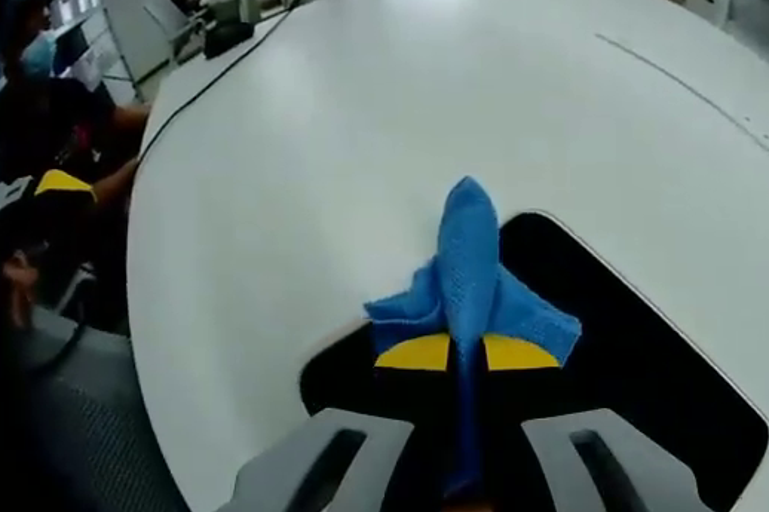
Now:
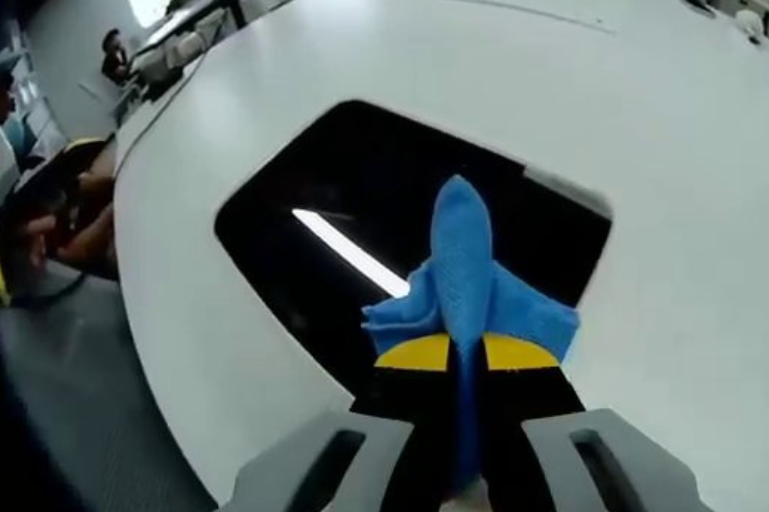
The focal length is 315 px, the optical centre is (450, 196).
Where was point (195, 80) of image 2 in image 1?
[264, 49]
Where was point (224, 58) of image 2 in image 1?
[304, 28]
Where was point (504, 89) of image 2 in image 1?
[714, 249]
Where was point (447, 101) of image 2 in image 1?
[664, 257]
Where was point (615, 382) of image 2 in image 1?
out of view
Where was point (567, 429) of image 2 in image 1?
on the gripper
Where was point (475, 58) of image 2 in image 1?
[679, 176]
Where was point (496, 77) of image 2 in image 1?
[705, 223]
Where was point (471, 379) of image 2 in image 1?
on the gripper
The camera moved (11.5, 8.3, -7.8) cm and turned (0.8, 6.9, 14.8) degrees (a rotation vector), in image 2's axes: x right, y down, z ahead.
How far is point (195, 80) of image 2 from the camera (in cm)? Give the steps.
Match in image 1: (264, 49)
Lens distortion: too large to triangulate
Depth ≈ 39.3 cm
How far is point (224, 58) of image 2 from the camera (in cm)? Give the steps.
Match in image 1: (304, 28)
Lens distortion: too large to triangulate
Depth ≈ 42.7 cm
